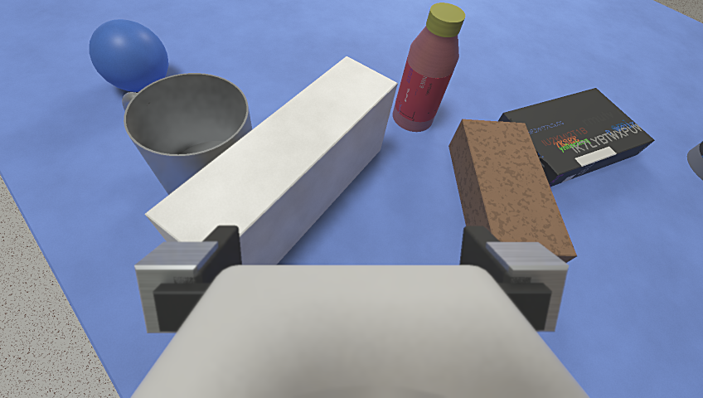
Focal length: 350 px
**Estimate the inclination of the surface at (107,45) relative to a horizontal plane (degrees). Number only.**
38

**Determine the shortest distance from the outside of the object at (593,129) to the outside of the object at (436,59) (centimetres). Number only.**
6.9

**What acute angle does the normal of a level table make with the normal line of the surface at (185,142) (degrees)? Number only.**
89

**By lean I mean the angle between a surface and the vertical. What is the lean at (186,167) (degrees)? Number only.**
1

